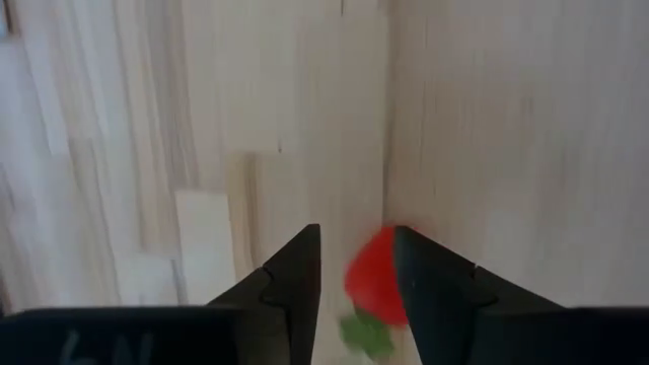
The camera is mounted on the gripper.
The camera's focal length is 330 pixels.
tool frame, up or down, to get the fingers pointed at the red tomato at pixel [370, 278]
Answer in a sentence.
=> For pointing at the red tomato at pixel [370, 278], the required vertical shift in the tool frame is down.
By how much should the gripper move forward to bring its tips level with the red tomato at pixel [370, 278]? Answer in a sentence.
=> To be level with the red tomato at pixel [370, 278], the gripper must still advance 3.7 cm.
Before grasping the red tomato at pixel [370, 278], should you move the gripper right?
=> yep
